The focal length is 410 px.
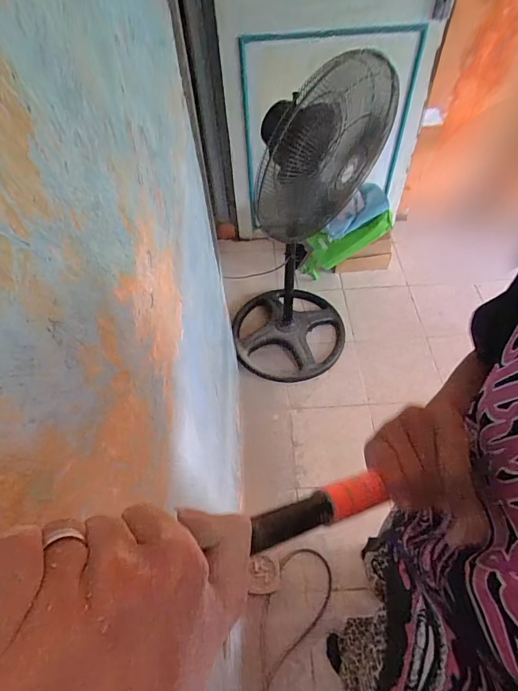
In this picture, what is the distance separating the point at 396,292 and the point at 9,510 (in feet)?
6.241

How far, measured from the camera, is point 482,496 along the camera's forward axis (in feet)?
0.959

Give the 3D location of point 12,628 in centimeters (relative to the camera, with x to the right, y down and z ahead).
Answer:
(-7.1, 8.1, 11.9)

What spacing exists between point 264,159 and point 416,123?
3.469 ft

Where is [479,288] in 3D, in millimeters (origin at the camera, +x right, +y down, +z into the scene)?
(965, -251, 1801)

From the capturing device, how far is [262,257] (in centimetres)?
170.5

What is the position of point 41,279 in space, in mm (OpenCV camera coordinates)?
(-124, -37, 235)

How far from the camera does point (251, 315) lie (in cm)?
179.4

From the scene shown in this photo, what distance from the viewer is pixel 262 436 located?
1502 mm

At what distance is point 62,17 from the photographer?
283mm

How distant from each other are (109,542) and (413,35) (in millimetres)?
1809

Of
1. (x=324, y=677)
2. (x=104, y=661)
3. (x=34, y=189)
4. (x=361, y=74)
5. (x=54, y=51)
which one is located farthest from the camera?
(x=324, y=677)

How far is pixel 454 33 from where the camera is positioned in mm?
1458

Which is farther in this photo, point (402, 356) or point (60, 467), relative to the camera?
point (402, 356)

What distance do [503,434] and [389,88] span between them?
1.057 meters

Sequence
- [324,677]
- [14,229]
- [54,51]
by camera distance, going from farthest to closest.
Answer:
[324,677]
[54,51]
[14,229]

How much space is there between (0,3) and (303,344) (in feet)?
5.144

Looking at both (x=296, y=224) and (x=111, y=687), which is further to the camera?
(x=296, y=224)

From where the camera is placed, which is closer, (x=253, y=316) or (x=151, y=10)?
(x=151, y=10)

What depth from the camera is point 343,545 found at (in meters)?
1.293

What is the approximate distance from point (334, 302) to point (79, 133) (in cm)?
164.5

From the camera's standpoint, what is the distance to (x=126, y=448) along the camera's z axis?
365 mm

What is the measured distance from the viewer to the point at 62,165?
266 millimetres
